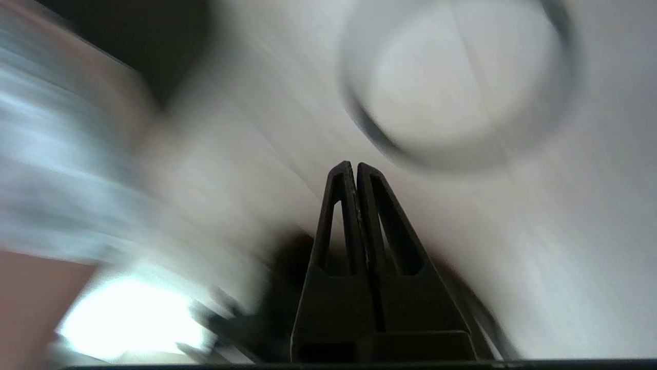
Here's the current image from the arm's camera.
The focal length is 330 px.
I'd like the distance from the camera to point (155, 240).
0.769 meters
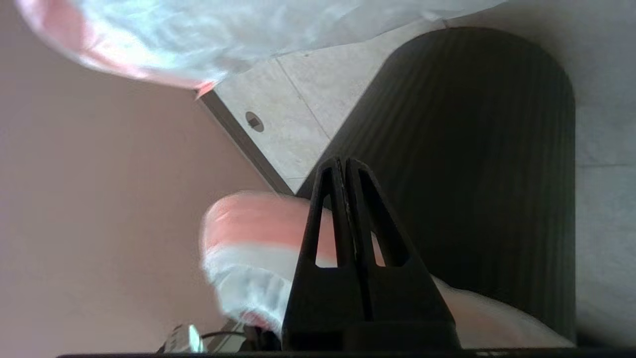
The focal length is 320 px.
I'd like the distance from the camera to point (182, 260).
0.777 meters
